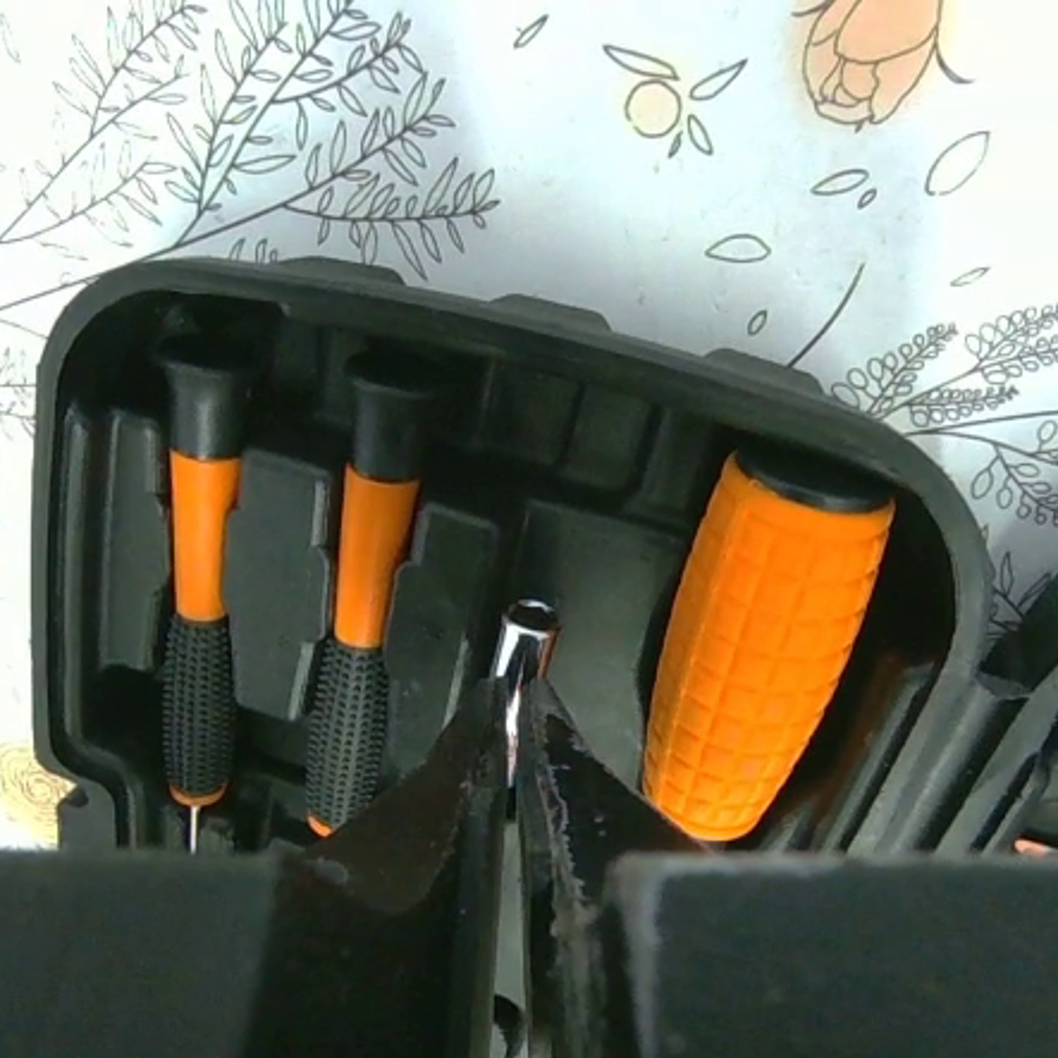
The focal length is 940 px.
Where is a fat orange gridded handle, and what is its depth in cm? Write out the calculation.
Position in the image: (767, 646)
Edges: (669, 618), (841, 676)
Apparent size = √((841 − 669)² + (676 − 618)²) = 182 px
Actual size ≈ 2.6 cm
Distance from the camera = focal length × actual size ÷ apparent size = 940 × 2.6 ÷ 182 = 13.4 cm
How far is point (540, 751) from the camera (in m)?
0.108
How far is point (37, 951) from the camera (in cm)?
3.2
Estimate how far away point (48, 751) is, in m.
0.176
